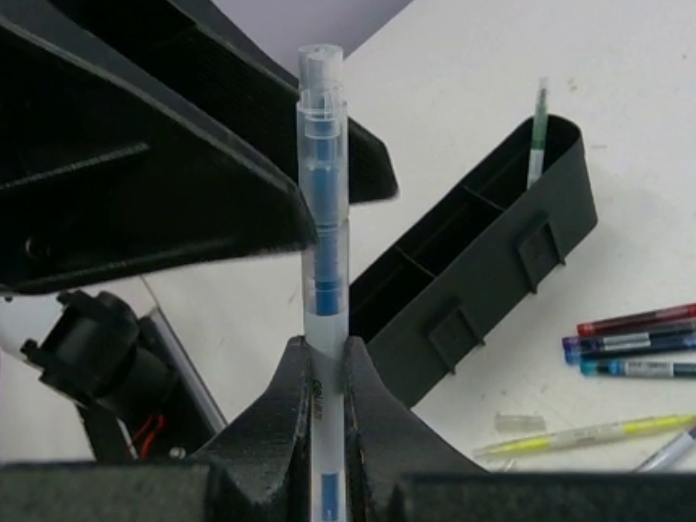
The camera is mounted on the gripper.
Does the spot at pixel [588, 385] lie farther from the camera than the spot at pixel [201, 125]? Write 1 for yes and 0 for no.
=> 1
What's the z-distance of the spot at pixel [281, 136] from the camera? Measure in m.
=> The spot at pixel [281, 136] sits about 0.144 metres away.
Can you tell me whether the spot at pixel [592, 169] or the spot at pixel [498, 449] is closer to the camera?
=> Looks like the spot at pixel [498, 449].
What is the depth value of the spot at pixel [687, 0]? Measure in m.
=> Depth: 0.627 metres.
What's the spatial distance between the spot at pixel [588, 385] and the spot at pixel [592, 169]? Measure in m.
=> Around 0.203 metres.
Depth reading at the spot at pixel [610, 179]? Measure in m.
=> I'd say 0.544 metres.
